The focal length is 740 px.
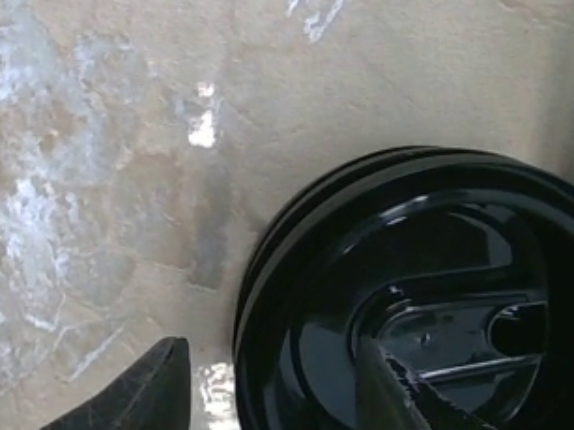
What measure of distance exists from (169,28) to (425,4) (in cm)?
6.6

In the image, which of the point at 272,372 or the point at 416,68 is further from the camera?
the point at 416,68

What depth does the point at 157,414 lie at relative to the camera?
0.334 feet

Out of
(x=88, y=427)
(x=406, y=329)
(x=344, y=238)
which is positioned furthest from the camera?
(x=406, y=329)

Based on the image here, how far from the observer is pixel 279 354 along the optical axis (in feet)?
0.493

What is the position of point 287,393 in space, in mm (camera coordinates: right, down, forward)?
(0, 38, 155)

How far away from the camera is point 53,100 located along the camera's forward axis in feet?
0.584

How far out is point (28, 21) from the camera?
17.4 centimetres

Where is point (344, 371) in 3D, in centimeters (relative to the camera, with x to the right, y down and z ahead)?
(1.3, 3.5, 16.5)

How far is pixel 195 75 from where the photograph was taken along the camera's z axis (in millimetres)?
184

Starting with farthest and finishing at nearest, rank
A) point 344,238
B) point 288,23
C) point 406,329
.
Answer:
point 288,23, point 406,329, point 344,238

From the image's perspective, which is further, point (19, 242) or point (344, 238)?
point (19, 242)

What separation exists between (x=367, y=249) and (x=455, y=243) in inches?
0.79

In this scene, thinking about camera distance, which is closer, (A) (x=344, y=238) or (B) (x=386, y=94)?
(A) (x=344, y=238)

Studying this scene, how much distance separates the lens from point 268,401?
151 millimetres

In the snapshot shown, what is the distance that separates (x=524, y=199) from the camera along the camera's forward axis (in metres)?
0.144

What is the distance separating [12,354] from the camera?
7.25 inches

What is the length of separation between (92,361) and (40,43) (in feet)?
0.262

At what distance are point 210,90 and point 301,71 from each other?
0.078 feet

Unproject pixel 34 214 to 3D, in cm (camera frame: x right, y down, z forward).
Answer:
(-6.2, 0.0, 18.1)

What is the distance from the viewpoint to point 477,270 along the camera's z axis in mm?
164

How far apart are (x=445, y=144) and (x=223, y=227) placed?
0.208 feet

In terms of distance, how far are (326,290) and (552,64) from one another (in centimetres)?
9.8
